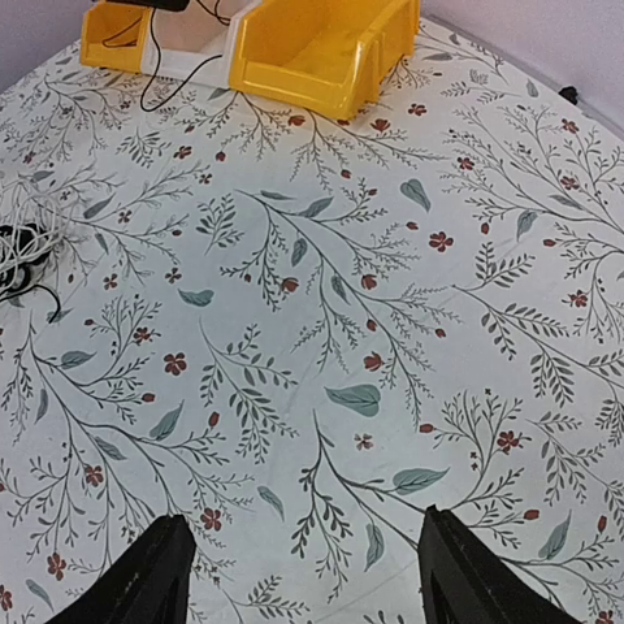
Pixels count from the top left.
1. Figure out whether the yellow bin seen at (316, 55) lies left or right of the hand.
Right
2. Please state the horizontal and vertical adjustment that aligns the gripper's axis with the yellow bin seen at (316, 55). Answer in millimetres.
Right: 21 mm, up: 151 mm
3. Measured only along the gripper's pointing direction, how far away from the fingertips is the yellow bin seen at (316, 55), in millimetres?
415 mm
